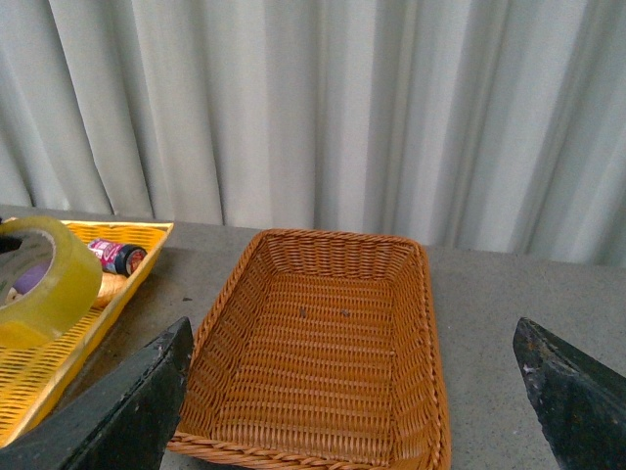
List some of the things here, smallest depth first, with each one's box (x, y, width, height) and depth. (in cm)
- yellow plastic crate: [0, 221, 174, 226], 42.2 cm
- brown wicker basket: [168, 230, 283, 240], 44.9 cm
- orange brown food item: [93, 272, 34, 36], 51.3 cm
- gray curtain: [0, 0, 626, 266], 60.9 cm

